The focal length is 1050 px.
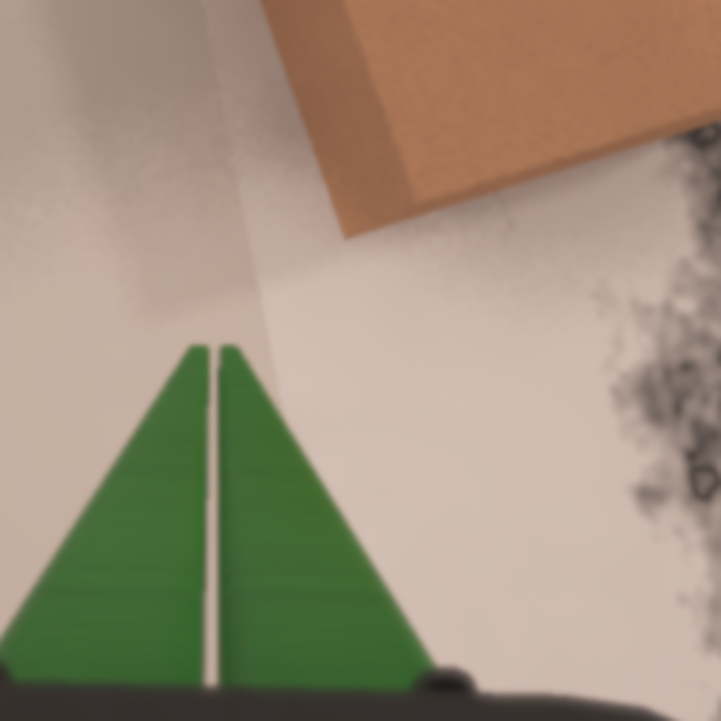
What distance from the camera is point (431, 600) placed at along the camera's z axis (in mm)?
326

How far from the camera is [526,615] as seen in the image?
336 millimetres

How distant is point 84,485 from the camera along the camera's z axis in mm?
293

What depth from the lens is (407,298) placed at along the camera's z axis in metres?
0.330

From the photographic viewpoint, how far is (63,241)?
0.967ft

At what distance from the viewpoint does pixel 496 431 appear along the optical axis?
0.337 meters

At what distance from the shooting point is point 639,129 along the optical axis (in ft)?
0.967

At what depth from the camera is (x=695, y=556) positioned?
0.357m
